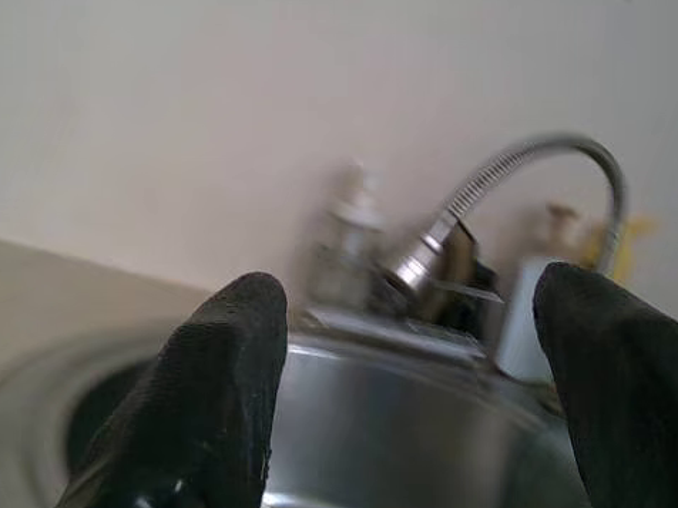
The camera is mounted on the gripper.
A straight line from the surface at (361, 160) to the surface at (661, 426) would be 24.0 inches long.
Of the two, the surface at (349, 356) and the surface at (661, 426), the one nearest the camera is the surface at (661, 426).
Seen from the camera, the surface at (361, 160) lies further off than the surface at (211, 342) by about 23.1 inches.
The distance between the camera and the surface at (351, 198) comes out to 24.8 inches.
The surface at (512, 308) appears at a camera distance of 23.8 inches.
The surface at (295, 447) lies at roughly 21.8 inches from the camera.
